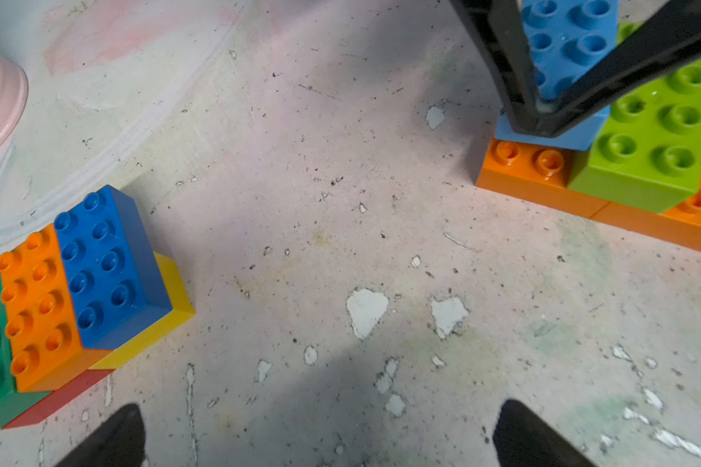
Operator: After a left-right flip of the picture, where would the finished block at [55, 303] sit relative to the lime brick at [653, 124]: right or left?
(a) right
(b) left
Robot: a
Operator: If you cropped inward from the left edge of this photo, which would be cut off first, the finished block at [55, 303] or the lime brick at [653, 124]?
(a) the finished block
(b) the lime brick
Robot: a
